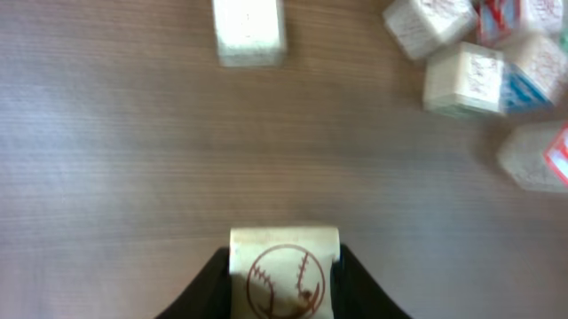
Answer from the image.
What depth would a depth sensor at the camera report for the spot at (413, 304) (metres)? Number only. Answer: 0.186
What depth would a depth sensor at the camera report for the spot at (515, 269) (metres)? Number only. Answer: 0.201
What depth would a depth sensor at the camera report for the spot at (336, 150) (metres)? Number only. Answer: 0.177
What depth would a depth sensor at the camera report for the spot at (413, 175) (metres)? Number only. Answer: 0.187
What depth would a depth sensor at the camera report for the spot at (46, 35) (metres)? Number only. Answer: 0.149
